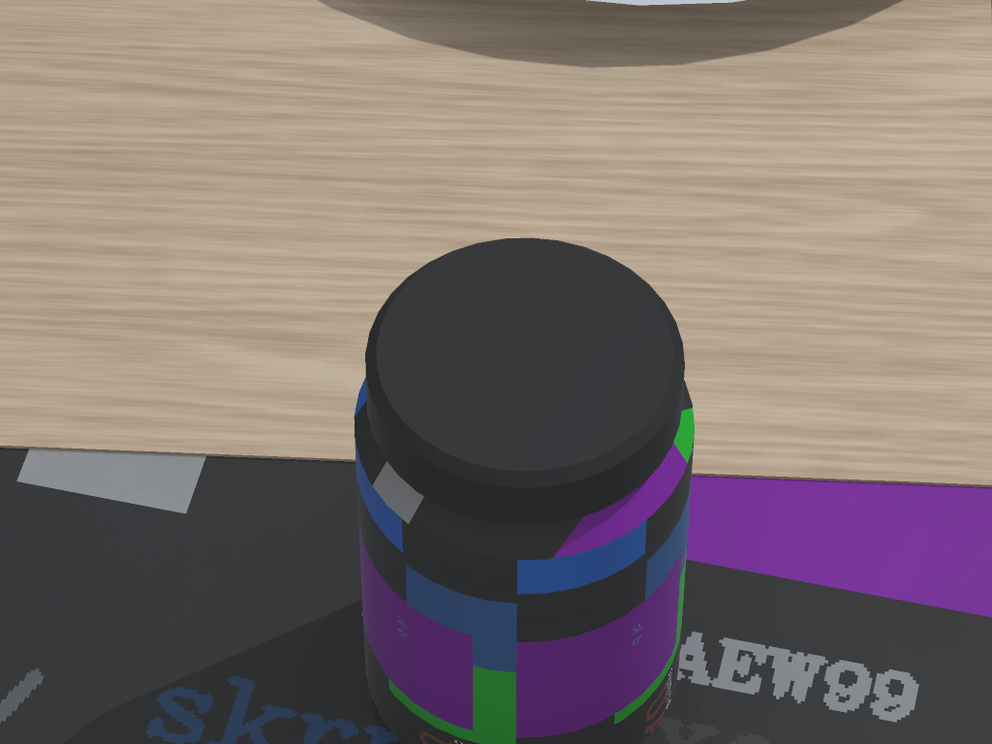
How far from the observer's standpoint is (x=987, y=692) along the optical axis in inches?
29.78

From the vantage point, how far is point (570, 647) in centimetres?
70.0

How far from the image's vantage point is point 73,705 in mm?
754

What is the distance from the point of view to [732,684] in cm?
75.7

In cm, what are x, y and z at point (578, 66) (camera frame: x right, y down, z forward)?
(1.8, -6.8, 85.9)

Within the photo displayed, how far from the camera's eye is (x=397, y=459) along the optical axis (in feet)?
2.22

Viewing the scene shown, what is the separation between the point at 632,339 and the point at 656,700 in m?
0.09

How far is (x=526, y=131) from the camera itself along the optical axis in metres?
0.85

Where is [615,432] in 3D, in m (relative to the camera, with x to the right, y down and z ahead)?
(0.021, 0.010, 0.669)

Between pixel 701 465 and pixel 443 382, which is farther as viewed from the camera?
pixel 701 465

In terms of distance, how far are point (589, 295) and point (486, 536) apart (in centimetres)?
4.7

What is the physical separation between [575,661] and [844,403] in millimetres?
121

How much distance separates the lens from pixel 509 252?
69.4 cm

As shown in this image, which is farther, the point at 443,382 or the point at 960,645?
the point at 960,645

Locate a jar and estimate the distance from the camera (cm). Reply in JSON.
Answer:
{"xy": [523, 499], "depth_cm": 66.7}

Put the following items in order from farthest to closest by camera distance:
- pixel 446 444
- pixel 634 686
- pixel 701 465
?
pixel 701 465, pixel 634 686, pixel 446 444

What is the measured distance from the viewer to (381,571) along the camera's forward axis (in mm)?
704

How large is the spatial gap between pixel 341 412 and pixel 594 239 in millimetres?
71
